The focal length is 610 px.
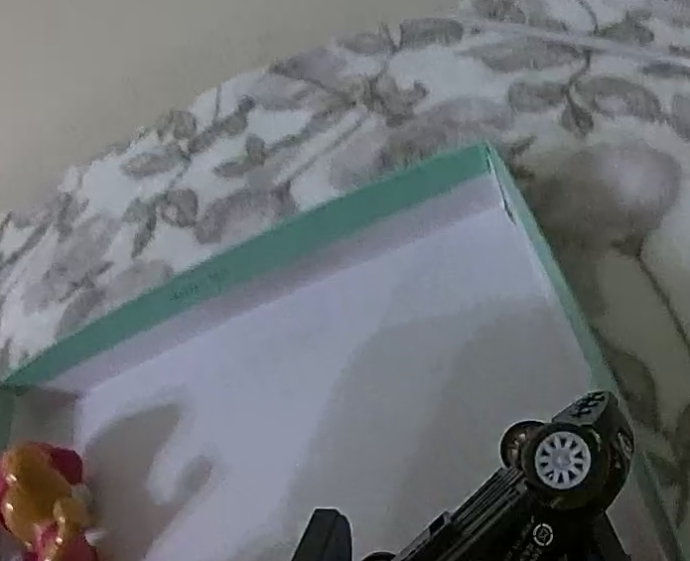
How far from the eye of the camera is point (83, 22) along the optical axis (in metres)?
0.350

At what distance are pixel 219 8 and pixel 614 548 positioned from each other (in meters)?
0.361

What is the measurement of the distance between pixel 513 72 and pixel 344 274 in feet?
0.415

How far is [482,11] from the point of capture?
0.307 meters

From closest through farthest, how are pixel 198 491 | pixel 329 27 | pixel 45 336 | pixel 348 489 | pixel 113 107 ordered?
pixel 348 489 < pixel 198 491 < pixel 45 336 < pixel 329 27 < pixel 113 107

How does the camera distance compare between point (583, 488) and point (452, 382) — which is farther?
point (452, 382)

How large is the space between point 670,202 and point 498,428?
0.100 m

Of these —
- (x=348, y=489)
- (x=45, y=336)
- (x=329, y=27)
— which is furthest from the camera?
(x=329, y=27)

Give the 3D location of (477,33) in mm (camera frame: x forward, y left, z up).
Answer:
(294, -63, 130)

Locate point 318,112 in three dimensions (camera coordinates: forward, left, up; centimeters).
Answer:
(30.4, 1.5, 8.5)

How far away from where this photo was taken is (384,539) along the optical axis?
159mm

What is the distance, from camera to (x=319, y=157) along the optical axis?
0.279 metres

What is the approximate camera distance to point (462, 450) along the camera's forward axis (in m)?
0.165

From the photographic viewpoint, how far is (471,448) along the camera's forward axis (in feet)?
0.540

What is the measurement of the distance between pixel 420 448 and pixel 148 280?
0.166 metres

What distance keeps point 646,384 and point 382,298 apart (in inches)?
3.64

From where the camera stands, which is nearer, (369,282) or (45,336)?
(369,282)

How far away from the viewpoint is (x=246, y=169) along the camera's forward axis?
0.986 ft

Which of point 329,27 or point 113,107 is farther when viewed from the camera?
point 113,107

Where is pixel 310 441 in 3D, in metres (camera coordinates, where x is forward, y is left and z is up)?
(0.189, 0.012, -0.050)

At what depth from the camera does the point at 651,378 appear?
0.511 ft

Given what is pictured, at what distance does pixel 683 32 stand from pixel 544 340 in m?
0.180

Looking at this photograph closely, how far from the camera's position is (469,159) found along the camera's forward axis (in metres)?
0.199
